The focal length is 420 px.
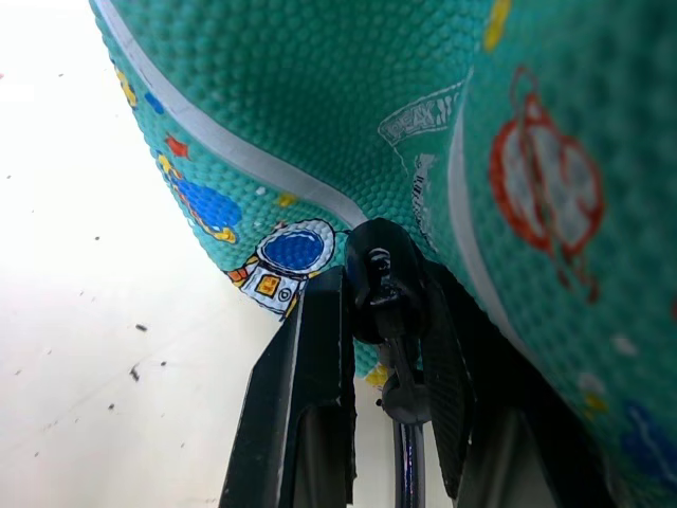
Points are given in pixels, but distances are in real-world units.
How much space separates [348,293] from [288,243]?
0.03 m

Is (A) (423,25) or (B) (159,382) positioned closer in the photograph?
(A) (423,25)

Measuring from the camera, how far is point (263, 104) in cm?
7.4

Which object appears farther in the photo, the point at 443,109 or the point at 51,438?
the point at 51,438

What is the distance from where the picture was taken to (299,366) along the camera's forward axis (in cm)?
6.5

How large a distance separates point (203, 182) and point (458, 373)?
62 millimetres

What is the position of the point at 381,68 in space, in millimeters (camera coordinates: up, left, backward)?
(35, -9, -78)

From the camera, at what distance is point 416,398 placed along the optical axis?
8.8cm

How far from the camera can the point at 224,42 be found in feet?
0.21

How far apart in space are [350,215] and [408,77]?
3.5 cm

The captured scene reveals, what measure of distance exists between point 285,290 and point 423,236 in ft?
0.12

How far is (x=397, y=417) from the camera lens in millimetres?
92

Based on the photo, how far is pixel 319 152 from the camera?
8.8cm

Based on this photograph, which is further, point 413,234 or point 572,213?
point 413,234

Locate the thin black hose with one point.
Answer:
(407,465)

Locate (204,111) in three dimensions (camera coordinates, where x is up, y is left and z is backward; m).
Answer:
(0.024, 0.023, -0.073)

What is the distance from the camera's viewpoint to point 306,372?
64 mm

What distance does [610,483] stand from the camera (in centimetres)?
5.7
